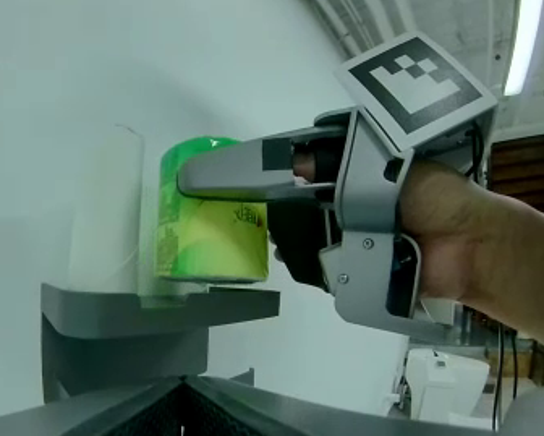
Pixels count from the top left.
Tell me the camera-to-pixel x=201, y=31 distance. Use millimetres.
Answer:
321
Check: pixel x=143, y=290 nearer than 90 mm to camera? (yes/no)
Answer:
No.
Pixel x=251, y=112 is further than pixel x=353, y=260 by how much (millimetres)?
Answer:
247
